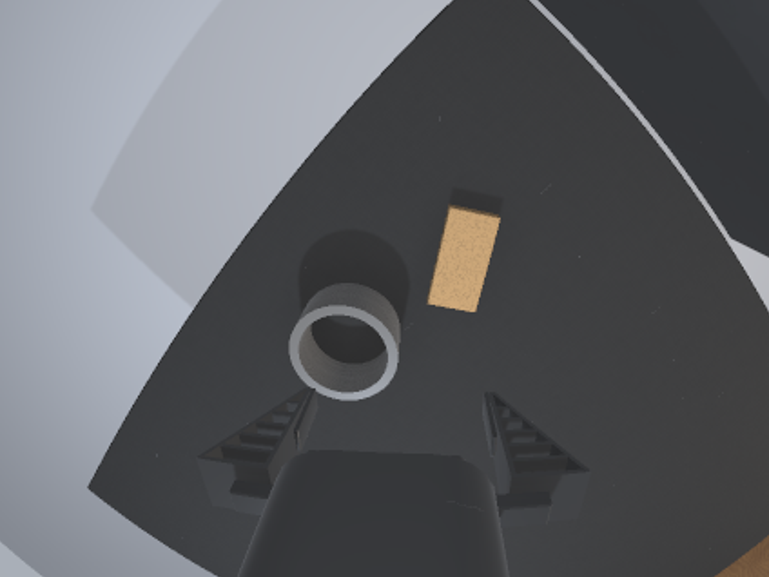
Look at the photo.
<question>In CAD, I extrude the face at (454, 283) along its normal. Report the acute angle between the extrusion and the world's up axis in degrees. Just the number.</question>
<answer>0</answer>
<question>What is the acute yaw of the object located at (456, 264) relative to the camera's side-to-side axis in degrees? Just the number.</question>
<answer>80</answer>
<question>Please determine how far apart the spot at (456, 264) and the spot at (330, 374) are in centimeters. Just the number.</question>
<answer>15</answer>
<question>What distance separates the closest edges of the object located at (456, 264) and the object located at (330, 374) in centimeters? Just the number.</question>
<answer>3</answer>
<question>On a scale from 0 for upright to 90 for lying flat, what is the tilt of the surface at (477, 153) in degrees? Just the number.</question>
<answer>90</answer>
